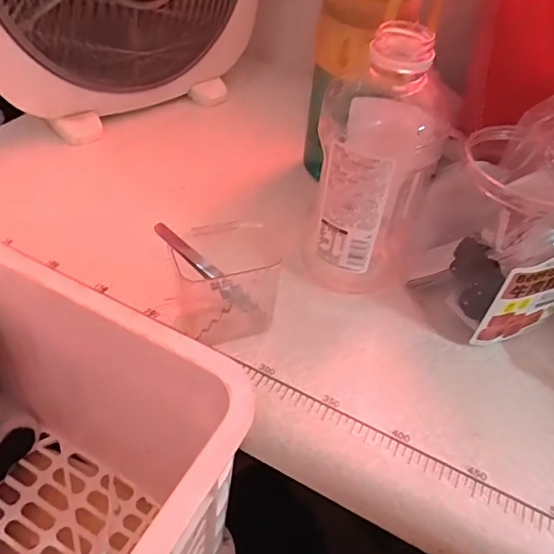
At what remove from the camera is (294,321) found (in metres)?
0.39

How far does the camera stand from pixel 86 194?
485 millimetres

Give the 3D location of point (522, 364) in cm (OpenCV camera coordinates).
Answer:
(18.9, 6.7, 37.6)

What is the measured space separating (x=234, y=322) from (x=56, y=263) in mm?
164

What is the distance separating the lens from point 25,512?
0.46m

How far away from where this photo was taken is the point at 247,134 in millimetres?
555

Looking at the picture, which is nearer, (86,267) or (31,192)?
(86,267)

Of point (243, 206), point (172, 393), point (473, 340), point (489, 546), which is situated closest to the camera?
point (489, 546)

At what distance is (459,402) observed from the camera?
34.8cm

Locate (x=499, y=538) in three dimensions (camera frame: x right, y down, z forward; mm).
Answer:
(131, 154, 288)

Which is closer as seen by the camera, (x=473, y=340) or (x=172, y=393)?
(x=172, y=393)

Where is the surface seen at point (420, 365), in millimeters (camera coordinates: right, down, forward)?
(109, 67, 371)

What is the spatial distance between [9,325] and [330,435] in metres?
0.28

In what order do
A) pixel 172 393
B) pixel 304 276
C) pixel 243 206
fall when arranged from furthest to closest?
pixel 243 206 > pixel 304 276 > pixel 172 393

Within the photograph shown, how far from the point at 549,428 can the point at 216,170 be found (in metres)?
0.37

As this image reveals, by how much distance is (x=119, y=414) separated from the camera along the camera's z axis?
406 mm

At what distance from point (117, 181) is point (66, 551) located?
0.35 m

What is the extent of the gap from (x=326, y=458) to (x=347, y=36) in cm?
33.0

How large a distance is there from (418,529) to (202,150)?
0.41 m

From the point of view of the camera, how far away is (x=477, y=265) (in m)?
0.35

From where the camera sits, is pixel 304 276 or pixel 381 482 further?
pixel 304 276

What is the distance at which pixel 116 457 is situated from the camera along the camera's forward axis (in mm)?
472

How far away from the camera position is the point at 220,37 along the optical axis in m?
0.59
